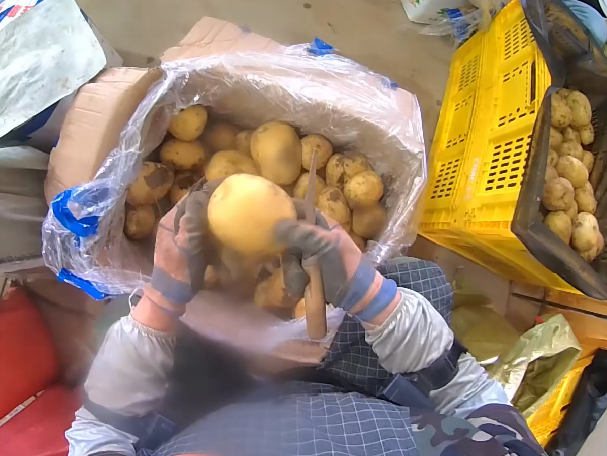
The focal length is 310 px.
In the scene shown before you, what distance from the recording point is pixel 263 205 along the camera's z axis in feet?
0.968

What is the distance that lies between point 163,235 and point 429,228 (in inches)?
23.46

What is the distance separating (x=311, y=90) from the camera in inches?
17.16

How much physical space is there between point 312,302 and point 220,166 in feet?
1.054

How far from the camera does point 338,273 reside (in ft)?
1.020

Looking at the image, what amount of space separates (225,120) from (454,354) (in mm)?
589

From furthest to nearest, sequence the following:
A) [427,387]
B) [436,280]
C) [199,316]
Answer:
[199,316], [436,280], [427,387]

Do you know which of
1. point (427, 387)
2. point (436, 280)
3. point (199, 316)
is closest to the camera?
point (427, 387)

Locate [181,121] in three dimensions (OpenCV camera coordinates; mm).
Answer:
(-216, -191, 509)

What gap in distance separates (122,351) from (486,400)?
41.2 centimetres

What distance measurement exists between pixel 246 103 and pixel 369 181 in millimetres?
239

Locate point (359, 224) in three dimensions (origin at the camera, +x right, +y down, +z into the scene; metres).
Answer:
(0.096, -0.005, 0.535)

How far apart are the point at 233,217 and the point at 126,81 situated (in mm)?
320

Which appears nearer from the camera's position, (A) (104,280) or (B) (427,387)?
(B) (427,387)

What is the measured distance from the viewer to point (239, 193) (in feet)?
0.959

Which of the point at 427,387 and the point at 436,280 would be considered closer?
the point at 427,387

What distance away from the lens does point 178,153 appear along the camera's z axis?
538mm

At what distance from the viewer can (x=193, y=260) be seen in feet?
0.998

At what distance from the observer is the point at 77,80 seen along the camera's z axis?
409mm

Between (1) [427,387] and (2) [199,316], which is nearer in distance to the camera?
(1) [427,387]

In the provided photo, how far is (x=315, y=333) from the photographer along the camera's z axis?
364mm

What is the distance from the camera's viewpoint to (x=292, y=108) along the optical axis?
0.451 meters

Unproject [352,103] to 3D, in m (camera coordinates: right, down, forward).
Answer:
(0.078, -0.187, 0.446)
